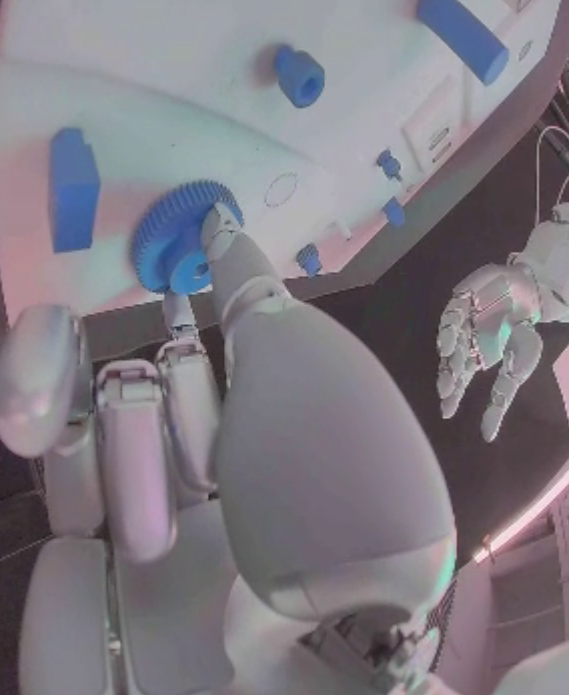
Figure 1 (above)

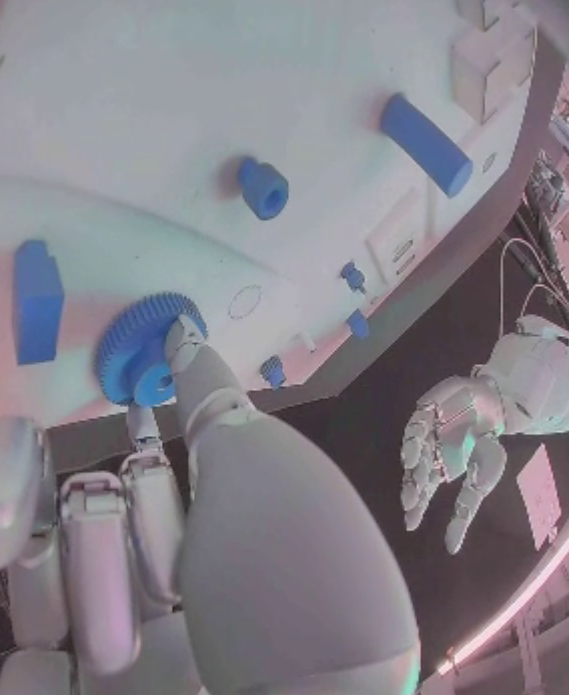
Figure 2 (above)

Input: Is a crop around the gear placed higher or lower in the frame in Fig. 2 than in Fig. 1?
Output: lower
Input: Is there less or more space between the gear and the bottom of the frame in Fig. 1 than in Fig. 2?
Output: more
